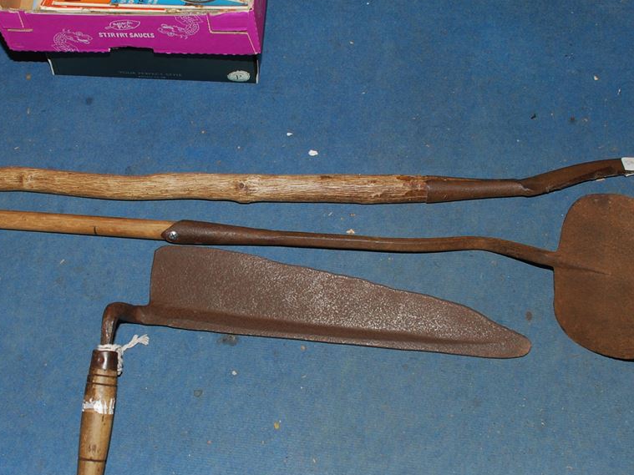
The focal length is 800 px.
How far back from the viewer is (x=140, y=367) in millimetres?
2163

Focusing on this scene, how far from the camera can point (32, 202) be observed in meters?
2.34

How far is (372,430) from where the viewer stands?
2.12 metres

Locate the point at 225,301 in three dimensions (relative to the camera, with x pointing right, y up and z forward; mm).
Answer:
(-251, -175, 2139)

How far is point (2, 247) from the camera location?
7.50ft

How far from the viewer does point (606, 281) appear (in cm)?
219

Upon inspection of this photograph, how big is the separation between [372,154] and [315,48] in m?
0.44

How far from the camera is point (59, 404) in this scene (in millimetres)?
2111

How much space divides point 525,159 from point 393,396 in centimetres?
84

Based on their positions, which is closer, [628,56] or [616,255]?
[616,255]

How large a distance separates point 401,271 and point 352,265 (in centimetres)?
14

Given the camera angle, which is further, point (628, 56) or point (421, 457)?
point (628, 56)

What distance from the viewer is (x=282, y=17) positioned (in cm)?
270

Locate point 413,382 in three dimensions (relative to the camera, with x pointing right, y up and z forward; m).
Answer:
(0.26, -0.39, 2.18)

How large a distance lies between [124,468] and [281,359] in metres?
0.51

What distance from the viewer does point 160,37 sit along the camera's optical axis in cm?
232

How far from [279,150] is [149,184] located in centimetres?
44

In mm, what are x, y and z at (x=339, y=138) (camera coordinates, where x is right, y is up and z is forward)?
(64, 306, 2483)

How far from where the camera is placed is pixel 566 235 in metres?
2.25

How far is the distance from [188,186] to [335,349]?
0.61m

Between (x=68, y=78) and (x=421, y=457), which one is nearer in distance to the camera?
(x=421, y=457)
